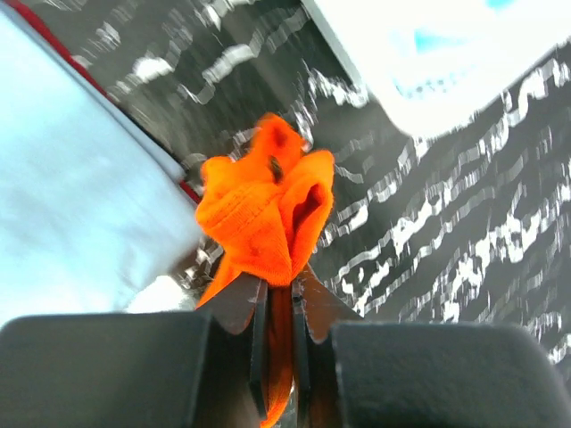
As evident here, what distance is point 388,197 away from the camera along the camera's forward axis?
1.227ft

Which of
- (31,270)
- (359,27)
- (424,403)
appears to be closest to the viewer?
(424,403)

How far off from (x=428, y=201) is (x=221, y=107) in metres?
0.245

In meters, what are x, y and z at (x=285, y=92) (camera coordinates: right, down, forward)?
(-0.002, -0.117, 0.326)

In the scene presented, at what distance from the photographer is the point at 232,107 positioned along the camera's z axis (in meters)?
0.316

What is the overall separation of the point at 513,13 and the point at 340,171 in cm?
19.4

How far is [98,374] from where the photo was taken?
3.1 centimetres

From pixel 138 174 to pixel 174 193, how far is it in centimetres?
3.0

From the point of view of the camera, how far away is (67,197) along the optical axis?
0.256m

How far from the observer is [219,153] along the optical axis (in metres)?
0.320

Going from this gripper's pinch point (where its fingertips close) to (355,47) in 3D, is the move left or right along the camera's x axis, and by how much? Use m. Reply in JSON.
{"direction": "right", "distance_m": 0.048}

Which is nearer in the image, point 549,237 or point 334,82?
point 334,82

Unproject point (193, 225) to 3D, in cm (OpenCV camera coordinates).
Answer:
(-7.7, 0.6, 28.6)

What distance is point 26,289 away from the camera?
25.8cm

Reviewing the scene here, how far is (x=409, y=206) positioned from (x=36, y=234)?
0.347 meters

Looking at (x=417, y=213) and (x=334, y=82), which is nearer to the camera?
(x=334, y=82)

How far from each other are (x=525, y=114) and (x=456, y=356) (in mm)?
473

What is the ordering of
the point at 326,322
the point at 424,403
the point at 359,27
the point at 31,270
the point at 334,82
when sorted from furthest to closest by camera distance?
the point at 334,82 → the point at 31,270 → the point at 359,27 → the point at 326,322 → the point at 424,403

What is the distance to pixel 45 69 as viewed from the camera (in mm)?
244

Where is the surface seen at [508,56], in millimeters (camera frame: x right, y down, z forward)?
(173, -125, 268)

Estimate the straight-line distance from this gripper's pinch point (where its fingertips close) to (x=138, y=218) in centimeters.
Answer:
16.8

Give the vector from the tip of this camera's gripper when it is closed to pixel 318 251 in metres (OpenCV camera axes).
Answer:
(0.034, 0.016, 0.214)

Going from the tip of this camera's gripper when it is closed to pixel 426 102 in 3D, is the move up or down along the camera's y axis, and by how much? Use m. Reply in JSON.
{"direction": "up", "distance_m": 0.106}

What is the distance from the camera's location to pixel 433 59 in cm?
27.3

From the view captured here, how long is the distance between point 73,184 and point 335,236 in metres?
0.240

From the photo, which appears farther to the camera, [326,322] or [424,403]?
[326,322]

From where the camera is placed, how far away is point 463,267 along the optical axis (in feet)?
1.371
